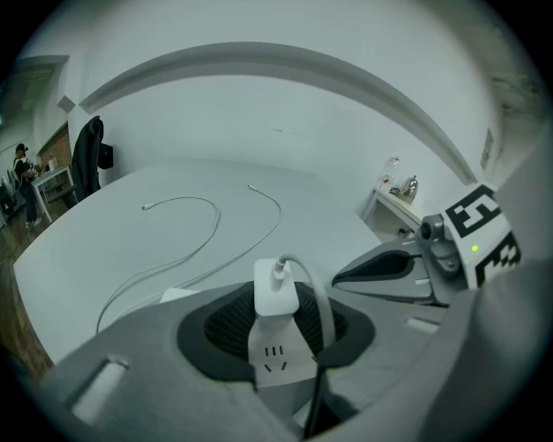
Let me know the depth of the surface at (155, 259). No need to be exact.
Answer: 164 mm
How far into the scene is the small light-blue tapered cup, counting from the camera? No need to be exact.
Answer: This photo doesn't show any small light-blue tapered cup.
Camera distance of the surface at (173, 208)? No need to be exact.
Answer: 287 mm
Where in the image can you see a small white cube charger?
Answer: (277, 287)
